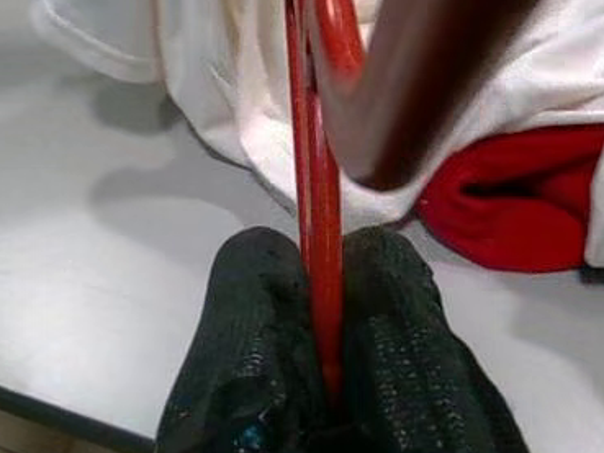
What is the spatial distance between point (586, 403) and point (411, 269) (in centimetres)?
17.1

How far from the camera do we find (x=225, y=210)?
0.29 m

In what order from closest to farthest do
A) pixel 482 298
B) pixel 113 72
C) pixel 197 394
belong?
1. pixel 197 394
2. pixel 482 298
3. pixel 113 72

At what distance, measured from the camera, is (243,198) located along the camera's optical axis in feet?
0.97

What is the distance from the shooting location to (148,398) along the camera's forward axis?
22.1 centimetres

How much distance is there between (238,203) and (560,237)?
0.440 feet

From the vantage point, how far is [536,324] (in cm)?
24.3

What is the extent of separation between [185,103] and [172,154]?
2.9 centimetres

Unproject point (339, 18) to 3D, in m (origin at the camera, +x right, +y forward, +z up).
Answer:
(0.004, 0.065, 0.020)

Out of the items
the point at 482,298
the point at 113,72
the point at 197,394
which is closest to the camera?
the point at 197,394

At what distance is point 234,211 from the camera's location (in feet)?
0.95

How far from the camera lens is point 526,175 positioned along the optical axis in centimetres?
27.4

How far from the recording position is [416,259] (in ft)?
0.27

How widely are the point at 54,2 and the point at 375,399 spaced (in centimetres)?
29.7

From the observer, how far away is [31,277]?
0.26m

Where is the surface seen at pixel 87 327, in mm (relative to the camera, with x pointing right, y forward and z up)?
(-79, 240, -37)

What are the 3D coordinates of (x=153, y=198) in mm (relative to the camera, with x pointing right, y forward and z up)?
(-67, 293, 13)

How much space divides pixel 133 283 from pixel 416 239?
0.11 m

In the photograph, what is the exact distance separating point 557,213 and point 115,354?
180 mm

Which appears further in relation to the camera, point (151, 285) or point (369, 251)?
point (151, 285)

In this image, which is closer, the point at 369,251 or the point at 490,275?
the point at 369,251

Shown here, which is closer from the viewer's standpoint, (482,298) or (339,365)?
(339,365)

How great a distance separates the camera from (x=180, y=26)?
11.12 inches
